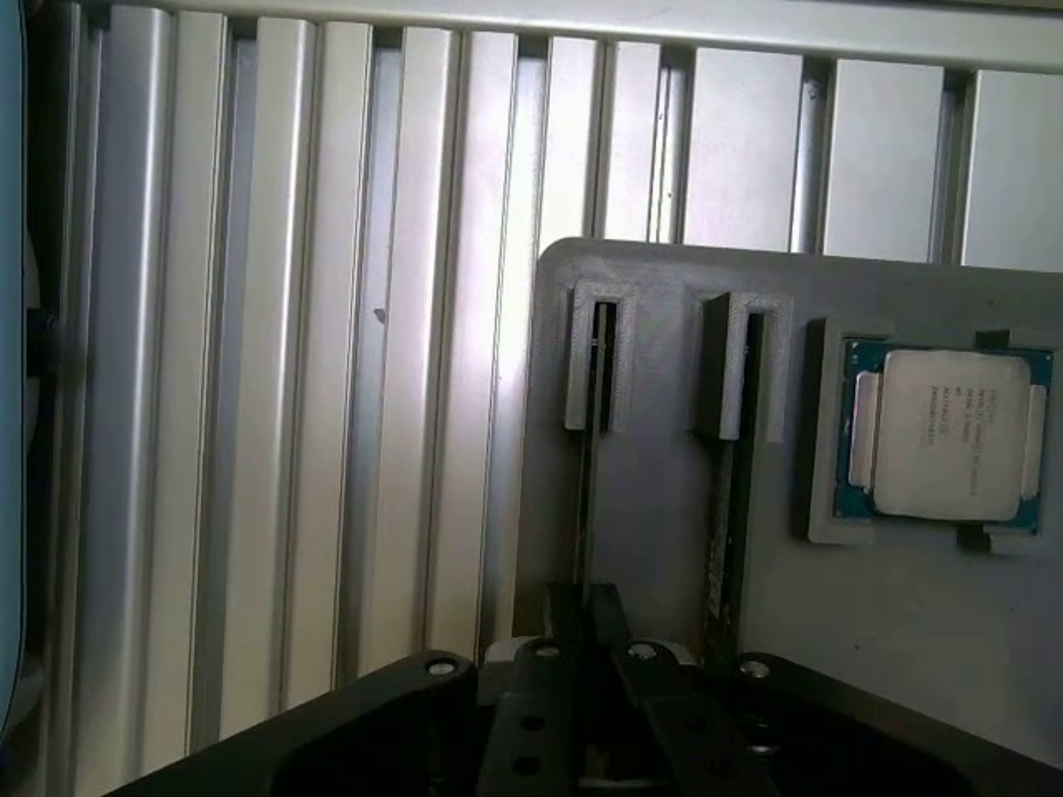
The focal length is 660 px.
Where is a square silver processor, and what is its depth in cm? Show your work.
Location: (950, 460)
Edge pixels: (853, 427), (1027, 442)
Apparent size = √((1027 − 853)² + (442 − 427)²) = 175 px
Actual size ≈ 4.5 cm
Distance = focal length × actual size ÷ apparent size = 660 × 4.5 ÷ 175 = 17.0 cm
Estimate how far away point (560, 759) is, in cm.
7.7
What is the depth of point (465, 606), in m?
0.18
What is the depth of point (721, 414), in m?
0.15
